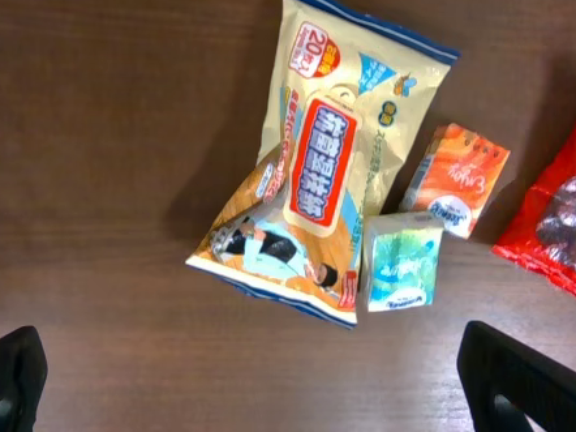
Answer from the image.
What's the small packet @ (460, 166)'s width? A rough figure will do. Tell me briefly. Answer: Measured across, the small packet @ (460, 166) comes to 6cm.
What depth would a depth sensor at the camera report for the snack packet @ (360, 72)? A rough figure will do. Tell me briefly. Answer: The snack packet @ (360, 72) is at a depth of 30cm.
